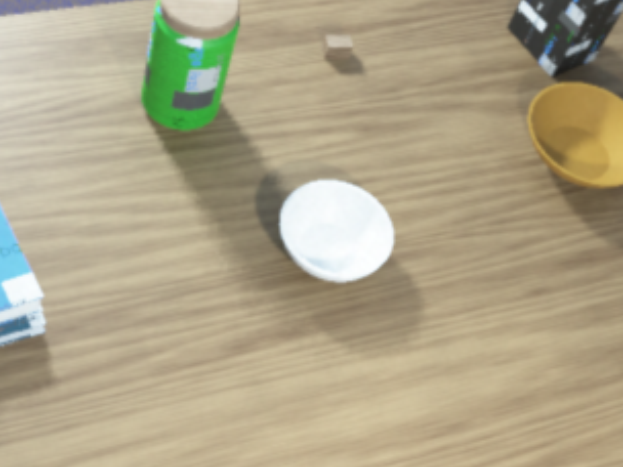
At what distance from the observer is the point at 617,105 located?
1226mm

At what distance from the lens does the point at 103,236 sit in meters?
1.049

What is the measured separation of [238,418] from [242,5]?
1.490 feet

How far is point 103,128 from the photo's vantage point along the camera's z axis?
111.3cm

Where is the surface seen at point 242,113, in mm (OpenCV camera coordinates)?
(-65, -113, 1158)

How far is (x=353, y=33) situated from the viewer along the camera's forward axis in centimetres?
124.8

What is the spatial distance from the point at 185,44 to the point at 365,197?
0.208 m

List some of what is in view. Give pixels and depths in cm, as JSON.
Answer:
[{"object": "bowl", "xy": [589, 136], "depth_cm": 123.3}]

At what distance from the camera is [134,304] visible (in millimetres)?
1020

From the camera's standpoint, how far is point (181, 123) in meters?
1.117

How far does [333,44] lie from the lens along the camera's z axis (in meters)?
1.208

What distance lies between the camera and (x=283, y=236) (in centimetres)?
104.7

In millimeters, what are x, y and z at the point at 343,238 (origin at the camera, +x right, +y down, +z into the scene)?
(28, 4, 1098)

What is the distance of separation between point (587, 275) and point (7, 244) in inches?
20.48
